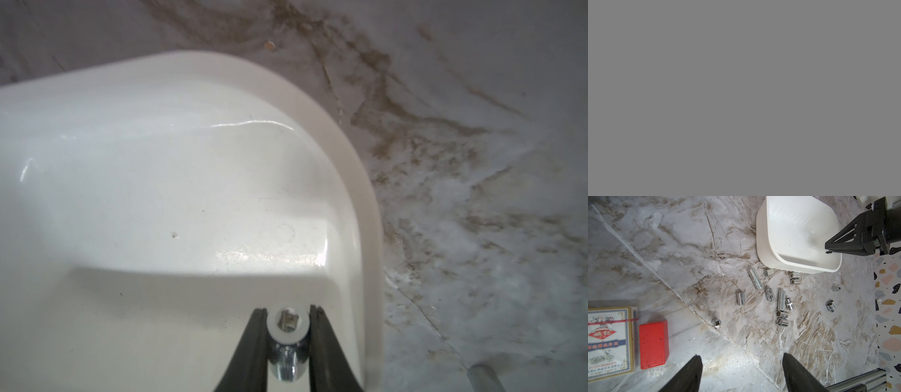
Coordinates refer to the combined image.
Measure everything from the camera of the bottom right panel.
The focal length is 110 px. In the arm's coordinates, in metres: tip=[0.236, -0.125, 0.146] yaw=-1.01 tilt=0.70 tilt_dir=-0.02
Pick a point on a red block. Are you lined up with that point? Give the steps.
Red block: at (653, 343)
Going straight down, the gripper lands at: (714, 332)
Offset right in the picture ≈ -0.090 m
Offset up in the picture ≈ -0.004 m
Picture right, in the arm's axes = (cos(yaw), sin(yaw)) = (cos(-1.01), sin(-1.01)) = (0.532, -0.847)
Picture up, in the arm's axes = (-sin(yaw), cos(yaw)) = (0.847, 0.532)
Move = offset right × picture right + offset up × picture up = -0.090 × (0.532, -0.847) + (-0.004) × (0.847, 0.532) = (-0.051, 0.074) m
New position = tip + move = (0.236, -0.125) + (-0.051, 0.074) = (0.185, -0.051) m
Distance to move = √((-0.051)² + 0.074²) = 0.090 m
Lined up (within 0.02 m)? 0.090 ≥ 0.02, so no
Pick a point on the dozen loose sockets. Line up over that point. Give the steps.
Dozen loose sockets: at (780, 301)
Going straight down, the gripper lands at: (714, 332)
Offset right in the picture ≈ 0.160 m
Offset up in the picture ≈ 0.060 m
Picture right, in the arm's axes = (cos(yaw), sin(yaw)) = (cos(-1.01), sin(-1.01)) = (0.532, -0.847)
Picture up, in the arm's axes = (-sin(yaw), cos(yaw)) = (0.847, 0.532)
Move = offset right × picture right + offset up × picture up = 0.160 × (0.532, -0.847) + 0.060 × (0.847, 0.532) = (0.136, -0.104) m
New position = tip + move = (0.236, -0.125) + (0.136, -0.104) = (0.372, -0.229) m
Distance to move = √(0.136² + (-0.104)²) = 0.171 m
Lined up before moving (within 0.02 m)? 0.171 ≥ 0.02, so no
